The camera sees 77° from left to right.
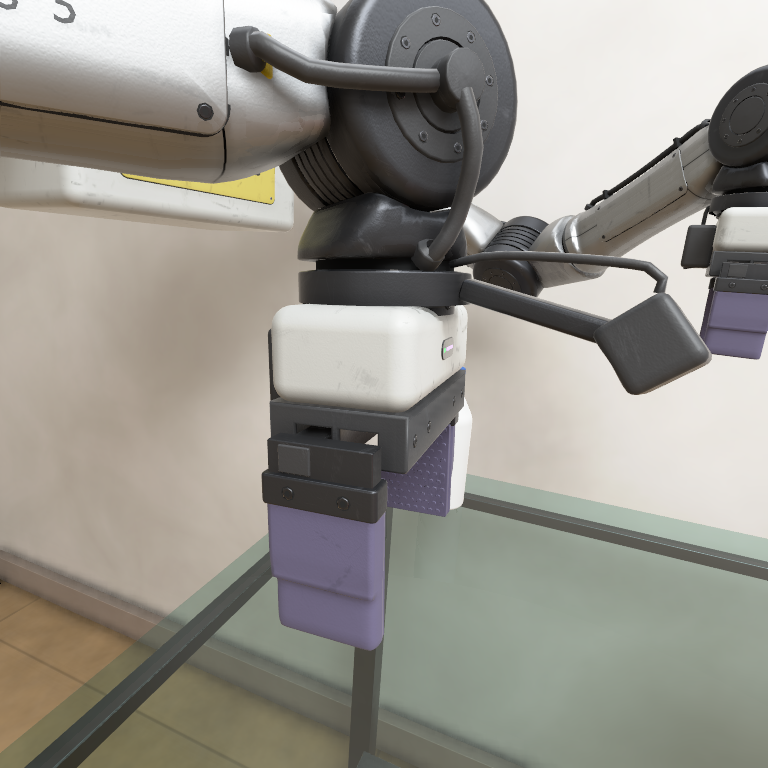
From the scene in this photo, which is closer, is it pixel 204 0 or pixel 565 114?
pixel 204 0

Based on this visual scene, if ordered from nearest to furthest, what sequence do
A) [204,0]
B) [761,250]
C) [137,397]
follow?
[204,0] < [761,250] < [137,397]

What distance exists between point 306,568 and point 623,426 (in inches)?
31.12

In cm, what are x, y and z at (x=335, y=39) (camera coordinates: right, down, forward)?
(-1.4, -10.1, 14.0)

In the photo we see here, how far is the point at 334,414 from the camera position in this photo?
0.162 metres

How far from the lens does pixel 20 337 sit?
4.519 ft

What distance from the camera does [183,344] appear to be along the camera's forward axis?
1.153 meters

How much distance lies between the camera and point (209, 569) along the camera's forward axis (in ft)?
4.203

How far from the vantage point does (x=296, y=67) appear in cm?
13.0

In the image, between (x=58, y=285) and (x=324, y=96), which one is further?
(x=58, y=285)

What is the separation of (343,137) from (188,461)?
121.6 cm

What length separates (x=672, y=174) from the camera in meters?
0.449

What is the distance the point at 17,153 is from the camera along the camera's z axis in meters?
0.130

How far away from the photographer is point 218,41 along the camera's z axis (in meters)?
0.128

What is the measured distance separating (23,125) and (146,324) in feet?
3.868

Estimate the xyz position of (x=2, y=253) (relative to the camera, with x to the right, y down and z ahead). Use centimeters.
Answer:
(-106.1, -36.3, 133.1)

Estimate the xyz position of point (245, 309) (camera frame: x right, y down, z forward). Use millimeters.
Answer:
(-308, -166, 1064)

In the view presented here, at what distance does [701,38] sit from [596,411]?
1.850 feet

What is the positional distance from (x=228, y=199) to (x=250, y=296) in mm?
493

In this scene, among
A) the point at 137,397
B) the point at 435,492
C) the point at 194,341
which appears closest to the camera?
the point at 435,492

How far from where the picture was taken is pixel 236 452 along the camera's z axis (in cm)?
116.0

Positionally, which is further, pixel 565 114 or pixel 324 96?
pixel 565 114

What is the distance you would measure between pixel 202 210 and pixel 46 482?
4.411 ft
